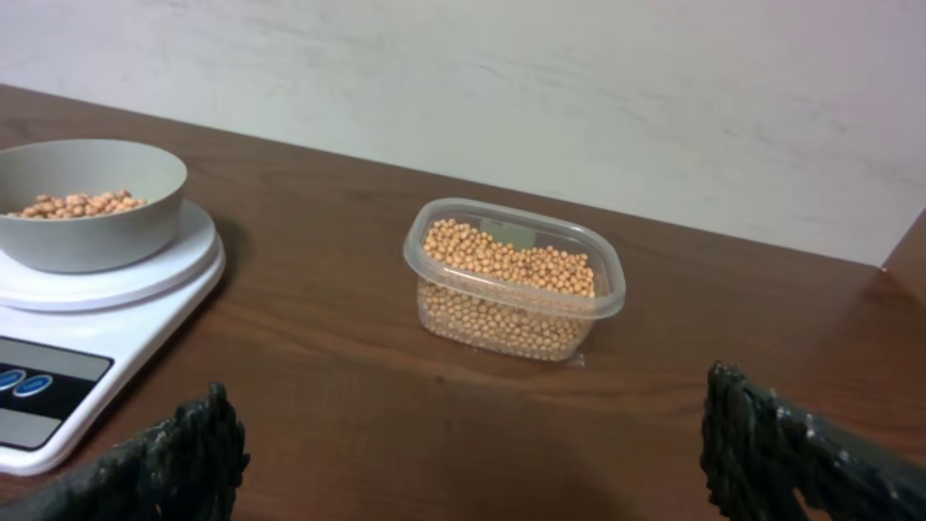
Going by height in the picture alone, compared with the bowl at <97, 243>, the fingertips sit lower.
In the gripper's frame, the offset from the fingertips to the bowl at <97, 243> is 8.5 in left, 1.4 in down and 7.2 in forward.
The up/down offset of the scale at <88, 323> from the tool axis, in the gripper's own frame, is 3.2 in down.
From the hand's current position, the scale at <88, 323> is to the left.
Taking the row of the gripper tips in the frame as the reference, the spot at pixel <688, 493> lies below it.
